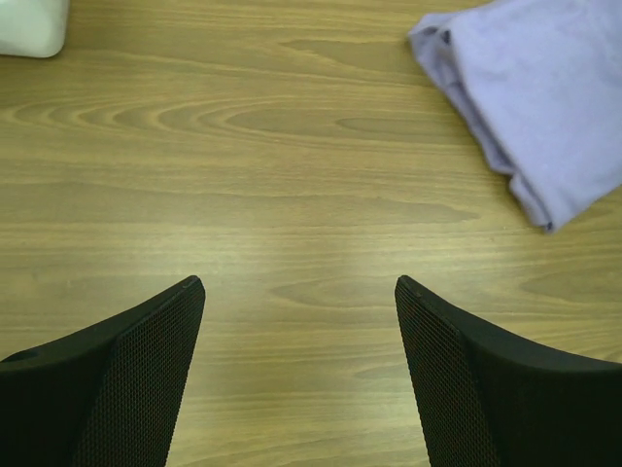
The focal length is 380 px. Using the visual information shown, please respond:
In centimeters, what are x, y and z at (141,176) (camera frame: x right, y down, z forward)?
(-14.1, -5.0, 31.1)

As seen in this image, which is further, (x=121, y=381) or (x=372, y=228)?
(x=372, y=228)

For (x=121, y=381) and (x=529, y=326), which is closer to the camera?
(x=121, y=381)

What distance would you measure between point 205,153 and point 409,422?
0.912 feet

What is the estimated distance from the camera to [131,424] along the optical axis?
93mm

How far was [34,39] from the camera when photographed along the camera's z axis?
283mm

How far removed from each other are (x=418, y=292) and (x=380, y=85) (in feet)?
0.90

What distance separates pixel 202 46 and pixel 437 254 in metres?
0.28

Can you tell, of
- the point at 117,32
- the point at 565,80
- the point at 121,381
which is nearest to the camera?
the point at 121,381

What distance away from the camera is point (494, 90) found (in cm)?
33.9

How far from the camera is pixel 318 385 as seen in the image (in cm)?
30.2

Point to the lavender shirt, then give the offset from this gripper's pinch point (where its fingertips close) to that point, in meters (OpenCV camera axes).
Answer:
[544,97], offset (0.217, -0.146, 0.193)

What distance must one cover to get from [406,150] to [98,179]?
26.2cm

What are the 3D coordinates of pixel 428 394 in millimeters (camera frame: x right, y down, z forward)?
(34, 46, 113)

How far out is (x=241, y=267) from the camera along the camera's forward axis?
309 millimetres

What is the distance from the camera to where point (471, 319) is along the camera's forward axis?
99mm

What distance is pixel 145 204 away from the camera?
0.31m

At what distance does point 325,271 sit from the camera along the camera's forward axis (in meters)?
0.32
